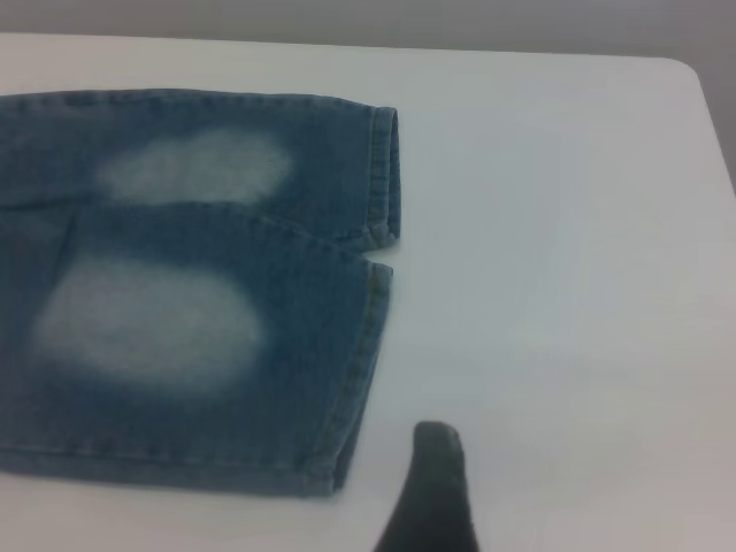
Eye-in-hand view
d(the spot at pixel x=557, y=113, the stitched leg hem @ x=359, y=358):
33.2 cm.
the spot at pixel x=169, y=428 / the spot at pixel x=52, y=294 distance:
14.6 cm.
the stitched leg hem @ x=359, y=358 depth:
48.6 cm.
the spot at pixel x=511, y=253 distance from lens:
55.1 cm.
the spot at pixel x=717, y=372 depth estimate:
48.5 cm.
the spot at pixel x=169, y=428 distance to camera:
44.8 cm.
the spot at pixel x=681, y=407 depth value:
46.9 cm.
